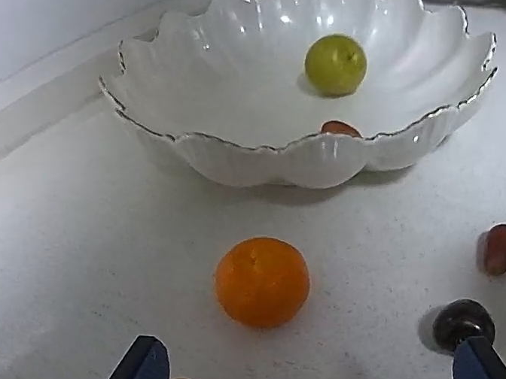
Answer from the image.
the green fruit physical width = 5.0 centimetres.
camera depth of the red date = 23.3 centimetres.
depth reading for the white scalloped bowl = 37.3 centimetres.
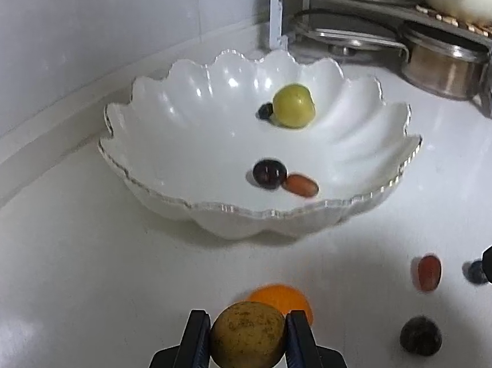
camera depth of the reddish fruit @ (428, 273) = 24.0 centimetres.
depth reading for the scalloped white bowl = 30.8 centimetres.
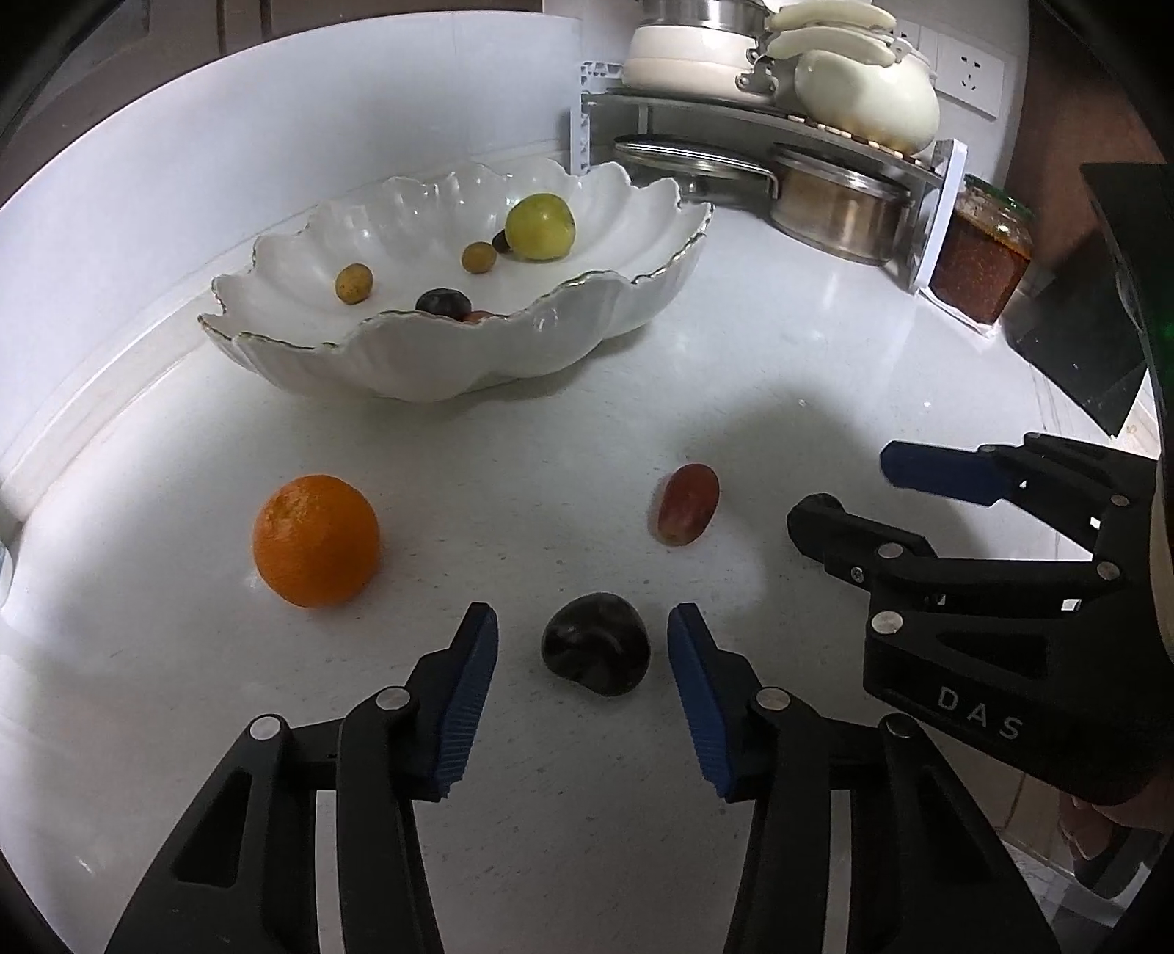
camera depth of the dark fruit apiece = 11.0 centimetres.
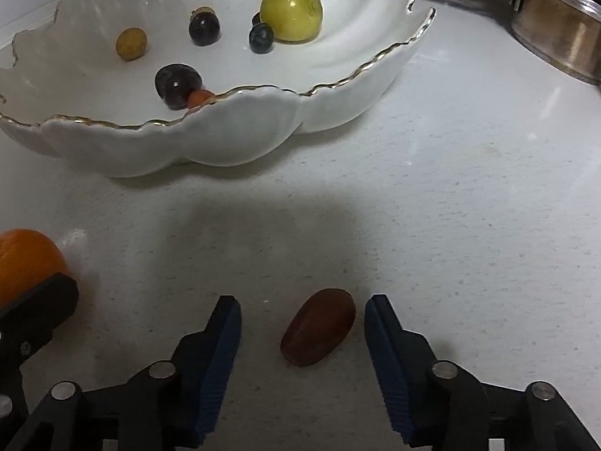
camera depth of the brown-red date = 11.2 centimetres.
